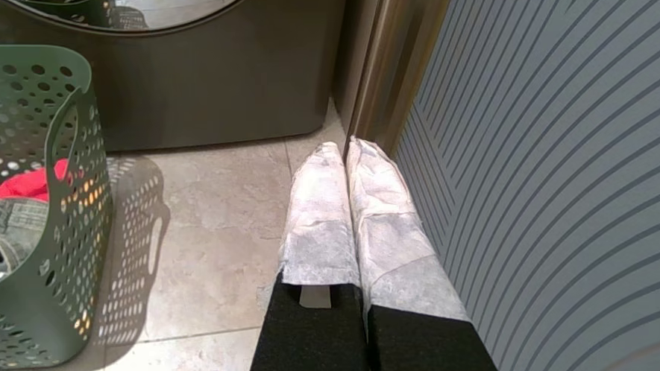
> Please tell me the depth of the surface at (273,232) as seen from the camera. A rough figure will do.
87cm
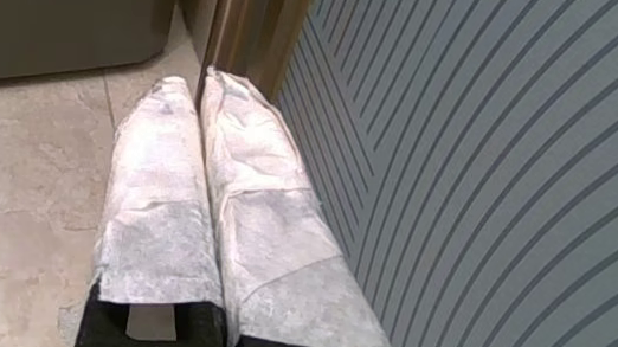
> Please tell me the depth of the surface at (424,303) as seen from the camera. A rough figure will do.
40cm
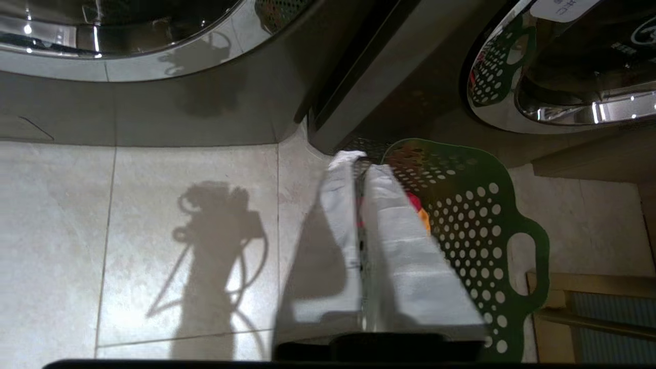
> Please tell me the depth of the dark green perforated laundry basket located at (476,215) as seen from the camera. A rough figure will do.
65cm
